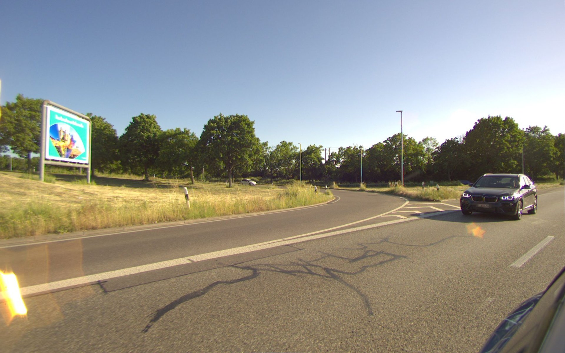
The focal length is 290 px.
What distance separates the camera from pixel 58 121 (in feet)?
98.8

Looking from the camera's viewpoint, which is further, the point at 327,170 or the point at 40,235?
the point at 327,170

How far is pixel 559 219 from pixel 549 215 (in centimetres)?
92

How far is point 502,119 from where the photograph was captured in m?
71.5

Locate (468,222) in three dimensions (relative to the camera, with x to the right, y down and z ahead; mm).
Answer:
(5939, 1482, 9142)

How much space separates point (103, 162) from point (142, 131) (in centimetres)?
2660

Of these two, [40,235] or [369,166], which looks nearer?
[40,235]

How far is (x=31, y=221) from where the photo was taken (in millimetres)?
7242

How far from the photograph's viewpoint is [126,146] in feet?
203

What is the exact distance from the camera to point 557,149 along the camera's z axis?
72.1 m

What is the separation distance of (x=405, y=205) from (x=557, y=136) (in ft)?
292

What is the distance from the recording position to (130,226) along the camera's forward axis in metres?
8.64

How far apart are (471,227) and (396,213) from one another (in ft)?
9.88

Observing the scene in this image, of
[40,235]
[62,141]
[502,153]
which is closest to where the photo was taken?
[40,235]

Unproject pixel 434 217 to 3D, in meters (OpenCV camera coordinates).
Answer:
(5.34, 1.47, 9.98)

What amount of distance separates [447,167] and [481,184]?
3087 inches

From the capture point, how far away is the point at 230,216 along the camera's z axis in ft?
36.8

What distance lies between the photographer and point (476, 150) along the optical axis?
249 ft

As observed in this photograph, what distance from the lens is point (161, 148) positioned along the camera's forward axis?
58.5m

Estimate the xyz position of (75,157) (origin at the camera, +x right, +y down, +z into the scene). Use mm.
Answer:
(-23169, -1736, 33313)

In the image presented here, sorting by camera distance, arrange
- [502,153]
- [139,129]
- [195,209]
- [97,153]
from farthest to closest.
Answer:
1. [502,153]
2. [139,129]
3. [97,153]
4. [195,209]

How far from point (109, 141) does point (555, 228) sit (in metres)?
70.1

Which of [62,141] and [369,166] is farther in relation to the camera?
[369,166]
